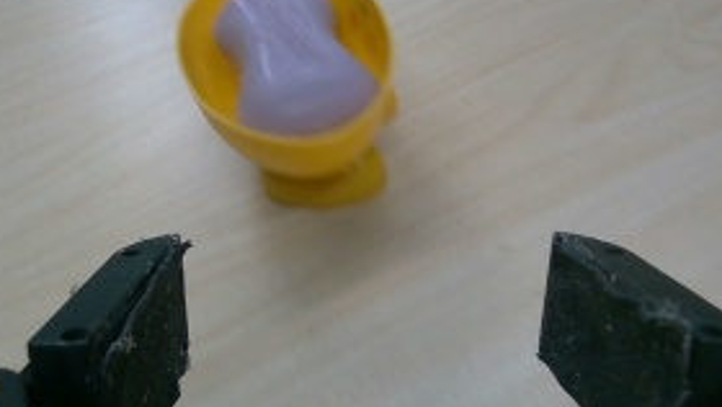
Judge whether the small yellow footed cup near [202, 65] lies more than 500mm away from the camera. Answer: no
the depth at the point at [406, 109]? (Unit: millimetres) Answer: 259mm
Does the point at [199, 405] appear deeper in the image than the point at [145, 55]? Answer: no
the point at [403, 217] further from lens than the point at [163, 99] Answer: no
